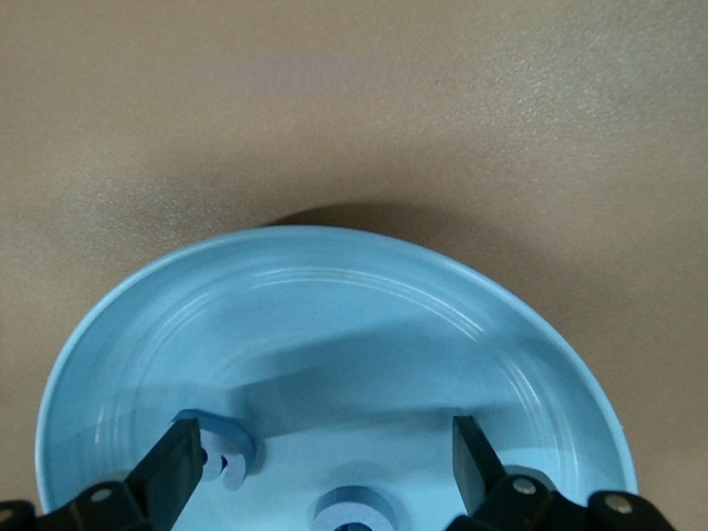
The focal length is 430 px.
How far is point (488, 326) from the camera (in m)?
0.136
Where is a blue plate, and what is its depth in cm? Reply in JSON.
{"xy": [345, 342], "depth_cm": 14.8}
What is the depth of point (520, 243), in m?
0.138
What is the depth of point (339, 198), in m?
0.142
